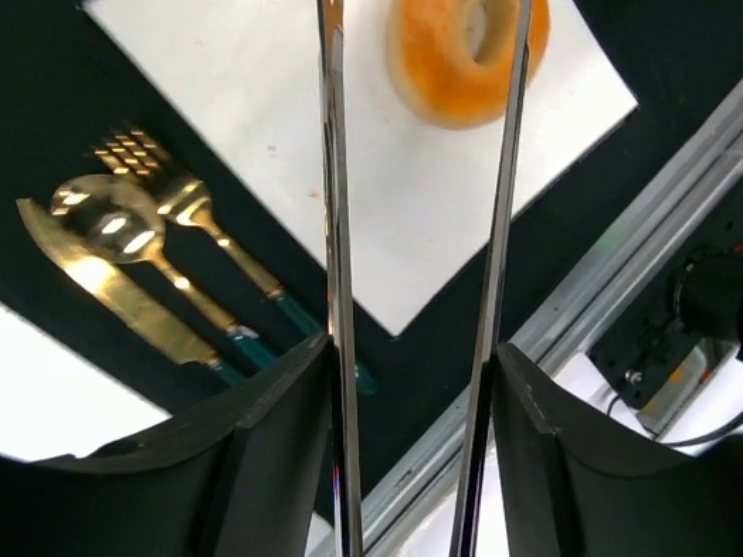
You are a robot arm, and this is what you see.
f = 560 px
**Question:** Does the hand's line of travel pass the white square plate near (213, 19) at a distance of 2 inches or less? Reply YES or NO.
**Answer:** NO

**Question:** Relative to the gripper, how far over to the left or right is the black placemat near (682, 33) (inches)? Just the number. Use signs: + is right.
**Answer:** 6.5

